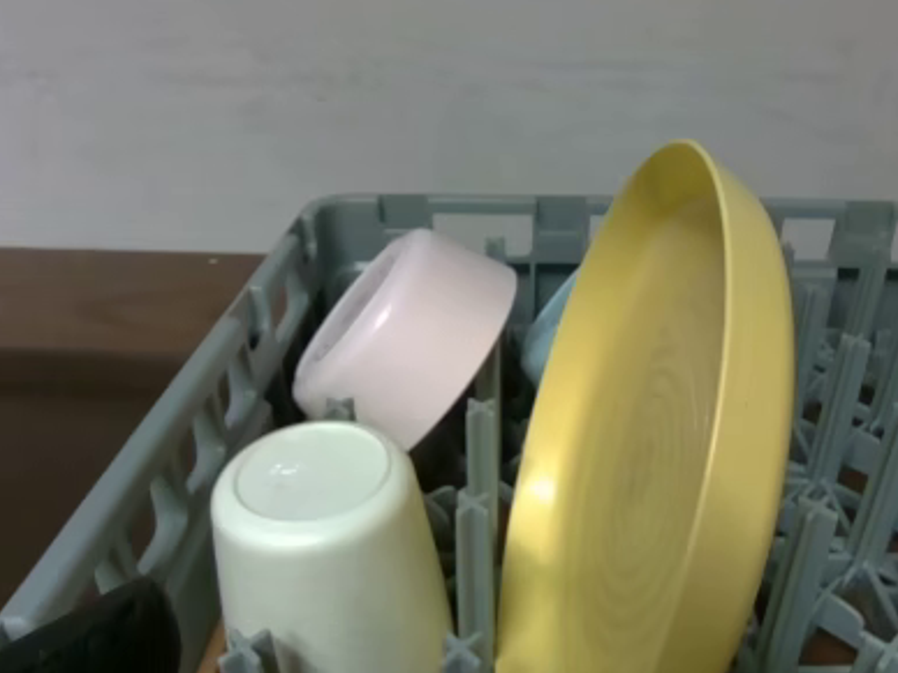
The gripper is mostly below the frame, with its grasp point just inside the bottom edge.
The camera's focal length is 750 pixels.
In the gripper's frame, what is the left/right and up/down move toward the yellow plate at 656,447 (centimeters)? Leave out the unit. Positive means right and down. 3.9, 5.4
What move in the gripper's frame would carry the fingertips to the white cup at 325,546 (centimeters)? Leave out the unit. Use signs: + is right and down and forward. -5.4, 5.1, 8.4
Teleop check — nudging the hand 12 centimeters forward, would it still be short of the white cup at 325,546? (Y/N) N
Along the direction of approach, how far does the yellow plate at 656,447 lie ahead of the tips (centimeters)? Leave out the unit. 13.9
